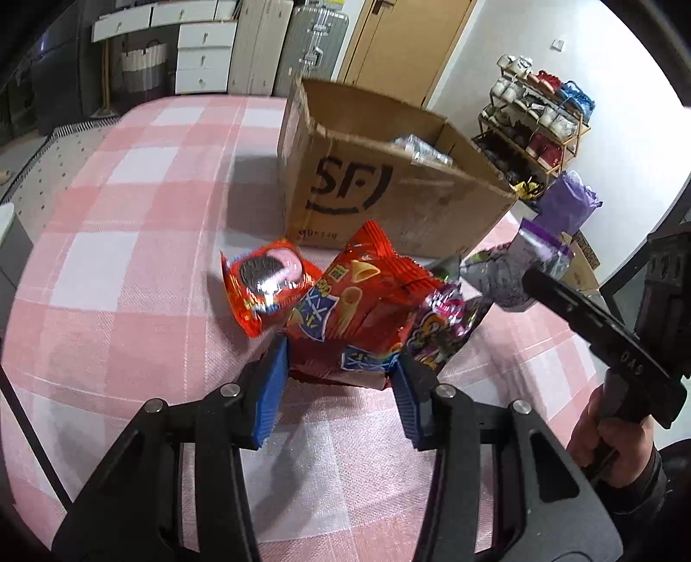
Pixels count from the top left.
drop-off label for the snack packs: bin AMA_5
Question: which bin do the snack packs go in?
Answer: They go in bin AMA_5.

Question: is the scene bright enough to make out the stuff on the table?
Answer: Yes, it's well lit and the items on the table are easy to see.

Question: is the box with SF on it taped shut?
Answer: No, its top is open.

Question: i need the depth for point (385, 58)
No need to be exact.
Answer: 71 in

Question: What's the length of the vector from the checked tablecloth @ (130, 242) to the colourful candy bag @ (445, 324)? No need to be exact.
Answer: 10 in

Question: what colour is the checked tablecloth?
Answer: pink and white

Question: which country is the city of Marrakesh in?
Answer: Marrakesh is in Morocco.

